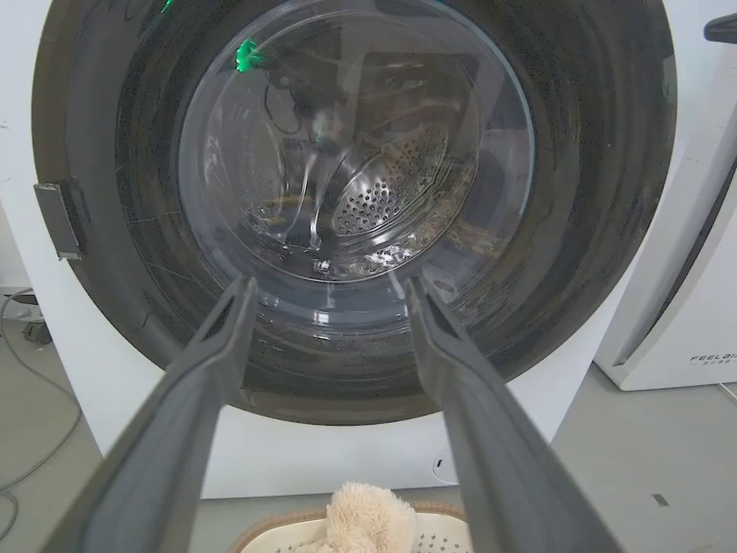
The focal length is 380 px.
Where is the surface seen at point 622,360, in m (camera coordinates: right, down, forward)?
(0.516, 0.172, 0.795)

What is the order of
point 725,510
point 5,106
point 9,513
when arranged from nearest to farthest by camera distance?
point 5,106 → point 9,513 → point 725,510

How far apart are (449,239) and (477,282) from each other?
0.177 ft

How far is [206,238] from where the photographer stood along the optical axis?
335 millimetres

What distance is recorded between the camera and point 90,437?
60.6 cm

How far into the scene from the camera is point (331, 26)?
0.899 feet

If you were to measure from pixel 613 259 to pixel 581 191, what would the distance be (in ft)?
0.229

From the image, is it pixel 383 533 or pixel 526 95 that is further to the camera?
pixel 383 533

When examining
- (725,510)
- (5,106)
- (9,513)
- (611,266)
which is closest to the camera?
(5,106)

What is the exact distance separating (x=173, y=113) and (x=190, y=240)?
0.108 m

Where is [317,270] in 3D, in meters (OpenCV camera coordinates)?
(-0.056, -0.006, 0.394)

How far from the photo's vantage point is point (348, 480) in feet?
1.727

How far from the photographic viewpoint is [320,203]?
0.364 m

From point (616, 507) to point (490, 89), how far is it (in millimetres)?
652

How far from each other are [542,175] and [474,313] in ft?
0.469

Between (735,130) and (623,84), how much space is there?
45.8cm

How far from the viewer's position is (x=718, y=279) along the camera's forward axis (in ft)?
2.117

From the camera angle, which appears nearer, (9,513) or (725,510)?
(9,513)

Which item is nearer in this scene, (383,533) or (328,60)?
(328,60)

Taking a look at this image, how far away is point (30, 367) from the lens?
727mm

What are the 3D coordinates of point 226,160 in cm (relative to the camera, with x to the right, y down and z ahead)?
(-12.6, -10.2, 31.7)

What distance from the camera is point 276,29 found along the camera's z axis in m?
0.267

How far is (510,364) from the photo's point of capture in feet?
1.276
